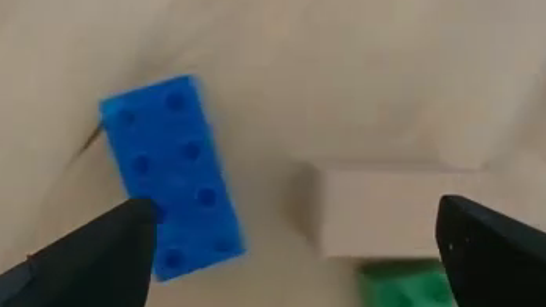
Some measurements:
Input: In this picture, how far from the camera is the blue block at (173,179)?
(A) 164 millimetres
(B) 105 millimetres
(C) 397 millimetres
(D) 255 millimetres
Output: (A) 164 millimetres
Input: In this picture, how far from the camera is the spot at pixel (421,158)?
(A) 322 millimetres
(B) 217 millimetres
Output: (B) 217 millimetres
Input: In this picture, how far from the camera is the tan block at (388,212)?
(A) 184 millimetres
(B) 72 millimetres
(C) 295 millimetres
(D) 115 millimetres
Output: (A) 184 millimetres
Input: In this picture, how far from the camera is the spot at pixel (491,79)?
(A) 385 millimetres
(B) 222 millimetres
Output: (B) 222 millimetres
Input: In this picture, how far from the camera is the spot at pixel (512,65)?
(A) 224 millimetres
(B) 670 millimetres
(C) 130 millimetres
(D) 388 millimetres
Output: (A) 224 millimetres
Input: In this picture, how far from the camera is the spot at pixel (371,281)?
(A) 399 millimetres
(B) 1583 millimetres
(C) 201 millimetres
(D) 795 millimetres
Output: (C) 201 millimetres
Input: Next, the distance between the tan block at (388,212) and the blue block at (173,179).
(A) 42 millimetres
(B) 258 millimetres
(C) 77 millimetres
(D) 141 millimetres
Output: (C) 77 millimetres
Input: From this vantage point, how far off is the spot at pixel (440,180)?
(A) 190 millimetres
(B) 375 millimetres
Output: (A) 190 millimetres
